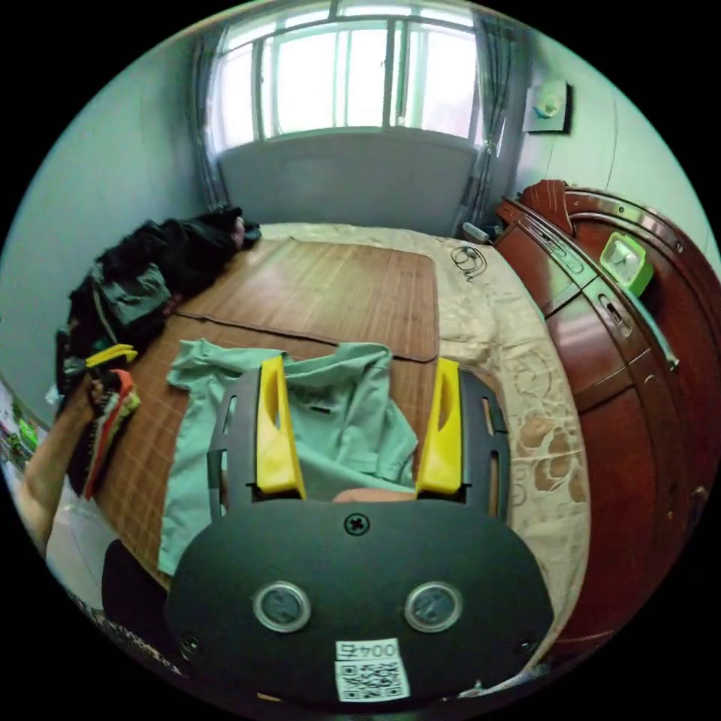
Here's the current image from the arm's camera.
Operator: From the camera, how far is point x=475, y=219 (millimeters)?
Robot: about 1218mm
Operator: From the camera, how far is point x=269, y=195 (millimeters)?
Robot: about 1414mm
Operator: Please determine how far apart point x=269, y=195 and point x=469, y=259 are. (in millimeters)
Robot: about 1785mm
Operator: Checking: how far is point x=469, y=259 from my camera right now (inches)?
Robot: about 31.7in
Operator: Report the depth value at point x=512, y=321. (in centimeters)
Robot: about 53.7cm
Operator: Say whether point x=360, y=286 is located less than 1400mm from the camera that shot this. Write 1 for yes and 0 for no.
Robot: 1
